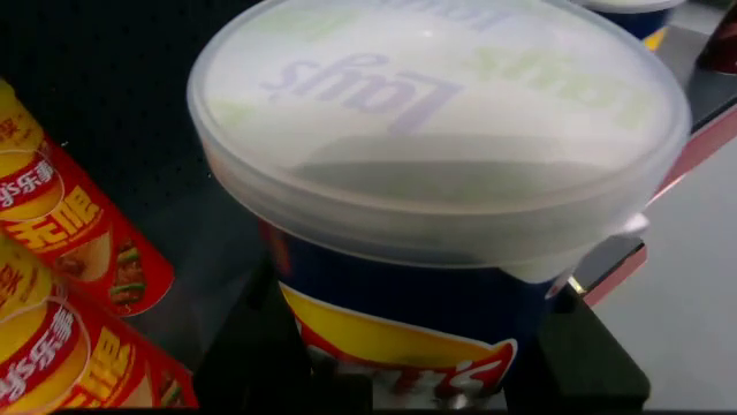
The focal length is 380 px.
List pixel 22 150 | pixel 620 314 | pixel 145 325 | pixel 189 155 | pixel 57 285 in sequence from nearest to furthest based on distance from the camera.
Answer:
pixel 57 285 < pixel 22 150 < pixel 145 325 < pixel 189 155 < pixel 620 314

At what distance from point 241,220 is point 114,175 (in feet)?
0.458

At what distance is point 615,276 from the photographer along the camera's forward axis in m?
0.783

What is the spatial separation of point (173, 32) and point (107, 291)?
0.791 feet

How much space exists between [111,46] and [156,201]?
0.165 metres

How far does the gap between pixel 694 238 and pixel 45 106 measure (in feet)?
6.268

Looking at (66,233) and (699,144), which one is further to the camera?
(699,144)

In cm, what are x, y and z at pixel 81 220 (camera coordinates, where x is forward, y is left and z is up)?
(26.9, 21.1, -0.4)

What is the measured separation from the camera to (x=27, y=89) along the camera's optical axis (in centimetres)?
32.1

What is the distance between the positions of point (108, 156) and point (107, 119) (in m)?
0.040

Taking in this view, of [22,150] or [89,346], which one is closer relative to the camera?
[89,346]

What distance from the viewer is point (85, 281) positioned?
290 millimetres

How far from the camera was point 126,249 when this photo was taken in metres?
0.306

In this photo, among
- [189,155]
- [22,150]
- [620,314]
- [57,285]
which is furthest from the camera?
[620,314]

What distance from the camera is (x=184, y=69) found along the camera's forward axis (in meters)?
0.373

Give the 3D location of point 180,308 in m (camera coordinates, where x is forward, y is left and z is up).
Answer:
(0.340, 0.175, -0.085)

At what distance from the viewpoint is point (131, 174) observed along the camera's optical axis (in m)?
0.402

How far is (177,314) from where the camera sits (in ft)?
1.102

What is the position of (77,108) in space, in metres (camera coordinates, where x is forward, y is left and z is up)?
(0.346, 0.274, 0.099)

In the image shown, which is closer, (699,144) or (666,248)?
(699,144)

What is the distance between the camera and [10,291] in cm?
13.7

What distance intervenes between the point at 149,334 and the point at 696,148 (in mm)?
593

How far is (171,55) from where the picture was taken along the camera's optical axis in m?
0.361
